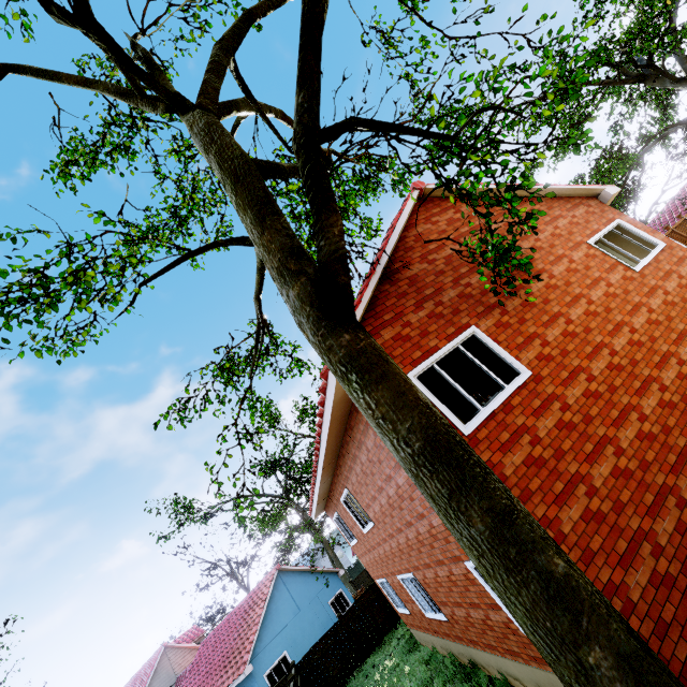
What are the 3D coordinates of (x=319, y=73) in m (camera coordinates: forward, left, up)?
(3.60, 0.25, 2.83)

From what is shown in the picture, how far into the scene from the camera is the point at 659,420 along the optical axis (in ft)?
20.1

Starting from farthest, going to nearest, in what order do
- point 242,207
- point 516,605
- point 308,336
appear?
point 242,207
point 308,336
point 516,605

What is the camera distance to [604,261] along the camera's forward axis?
8773mm

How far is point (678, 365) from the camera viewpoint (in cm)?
693

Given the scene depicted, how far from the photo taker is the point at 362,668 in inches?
674

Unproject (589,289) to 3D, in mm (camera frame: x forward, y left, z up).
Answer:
(8062, -5782, 1272)

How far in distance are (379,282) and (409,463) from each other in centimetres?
520

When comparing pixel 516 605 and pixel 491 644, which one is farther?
pixel 491 644

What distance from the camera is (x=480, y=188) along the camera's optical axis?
9781mm

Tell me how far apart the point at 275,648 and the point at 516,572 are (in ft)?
82.7

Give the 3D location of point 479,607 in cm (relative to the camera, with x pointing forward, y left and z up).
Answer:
(724, -286, -555)

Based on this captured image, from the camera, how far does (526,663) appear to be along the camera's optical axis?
6.74m

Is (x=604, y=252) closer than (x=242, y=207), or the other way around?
(x=242, y=207)

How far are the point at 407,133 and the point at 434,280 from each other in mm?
3471

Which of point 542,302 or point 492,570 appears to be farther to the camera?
point 542,302

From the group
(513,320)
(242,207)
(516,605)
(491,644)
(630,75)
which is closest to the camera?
(516,605)

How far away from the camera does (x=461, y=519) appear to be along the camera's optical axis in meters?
2.63

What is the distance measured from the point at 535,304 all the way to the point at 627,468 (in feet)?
11.7

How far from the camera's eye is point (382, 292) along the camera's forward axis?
24.1 ft

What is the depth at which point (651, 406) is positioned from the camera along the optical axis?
20.6ft

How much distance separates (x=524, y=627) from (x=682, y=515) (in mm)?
4630

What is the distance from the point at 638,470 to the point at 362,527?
29.5 ft
